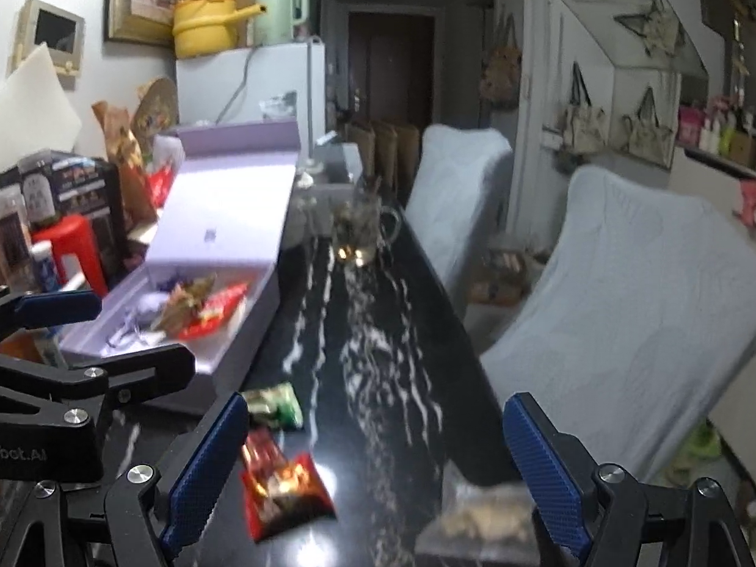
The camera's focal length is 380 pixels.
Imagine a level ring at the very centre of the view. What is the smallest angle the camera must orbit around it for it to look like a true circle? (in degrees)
Approx. 61 degrees

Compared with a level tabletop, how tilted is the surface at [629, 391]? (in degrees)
Approx. 64 degrees

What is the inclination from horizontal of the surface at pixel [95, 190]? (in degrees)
Approx. 79 degrees

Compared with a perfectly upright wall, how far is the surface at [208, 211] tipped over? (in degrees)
Approx. 55 degrees

